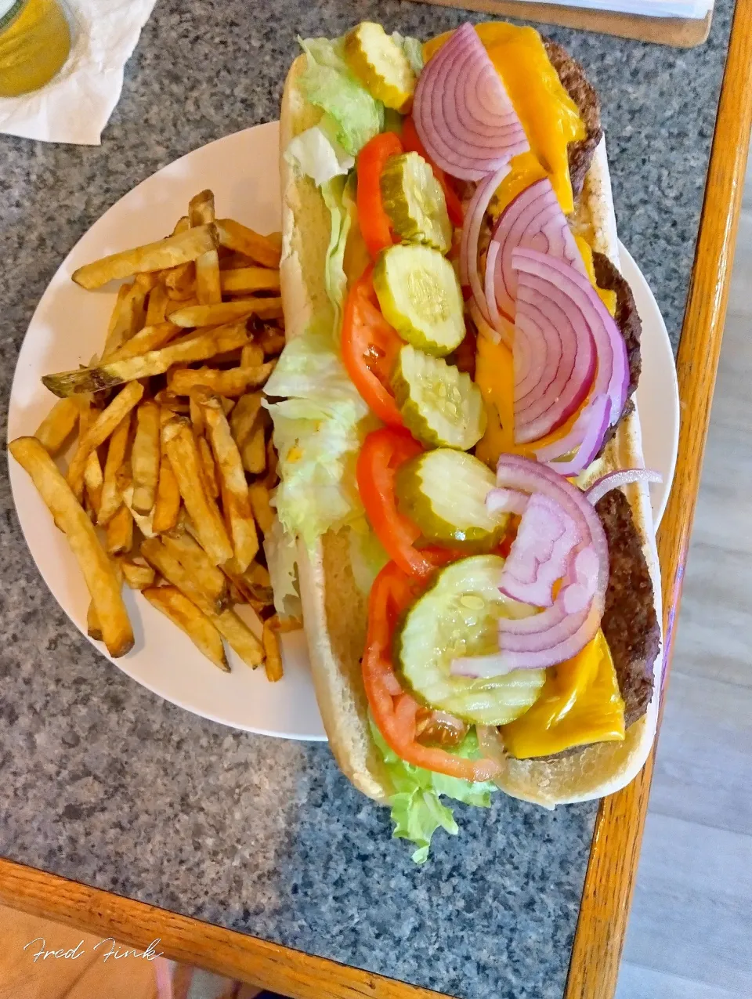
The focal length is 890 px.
**Question:** is the sliced red onion ring @ (573, 595) closer than 24 in to the camera
Write 1 for yes and 0 for no.
**Answer:** 1

**Question:** Are the camera and the sub sandwich more than 8 in apart? Write 1 for yes and 0 for no.
**Answer:** 1

**Question:** How far into the scene is the white plate, counting from the camera? A rough figure will do.
**Answer:** about 16 in

**Question:** Which one's nearer, point (249, 34) or the french fry @ (79, 541)?
**Answer:** the french fry @ (79, 541)

**Question:** From this vantage point, how far off is the pile of french fries? A rough figure will do.
**Answer:** about 14 in

**Question:** Camera-to-toasted bun range? A rough figure will do.
**Answer:** about 14 in

